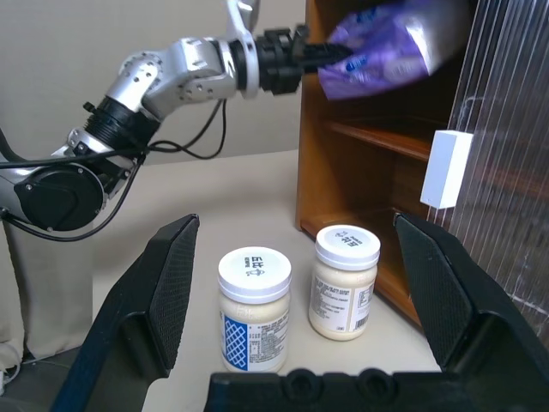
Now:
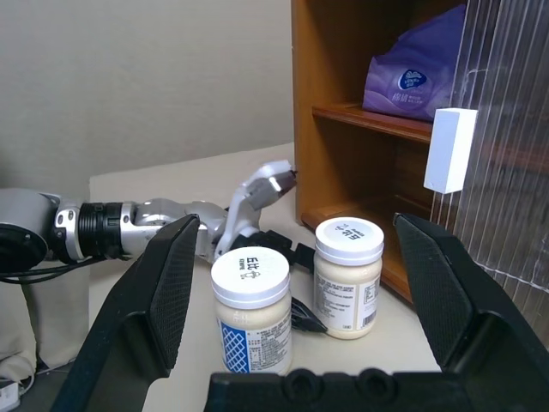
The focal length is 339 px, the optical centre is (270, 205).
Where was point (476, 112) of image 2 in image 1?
[472, 135]
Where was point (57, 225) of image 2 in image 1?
moved
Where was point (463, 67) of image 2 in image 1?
[462, 94]
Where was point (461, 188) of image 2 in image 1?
[454, 205]
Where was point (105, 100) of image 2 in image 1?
hidden
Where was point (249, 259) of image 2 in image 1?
[253, 258]
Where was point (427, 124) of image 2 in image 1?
[426, 142]
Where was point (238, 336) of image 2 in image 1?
[240, 329]
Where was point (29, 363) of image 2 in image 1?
[16, 352]
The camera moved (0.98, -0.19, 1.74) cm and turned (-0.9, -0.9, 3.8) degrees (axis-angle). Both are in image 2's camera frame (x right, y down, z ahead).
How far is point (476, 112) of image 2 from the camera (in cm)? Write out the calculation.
In image 1: (472, 135)
Lens distortion: small
Without the rotation = (472, 135) rotated by (0.9, 0.9, -3.8) degrees = (475, 115)
Disparity in y = 115 - 112 = 3 px, too small to triangulate
Depth: about 22.3 cm
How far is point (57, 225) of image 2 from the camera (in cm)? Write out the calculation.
In image 1: it moved, so can't triangulate
Depth: about 31.4 cm
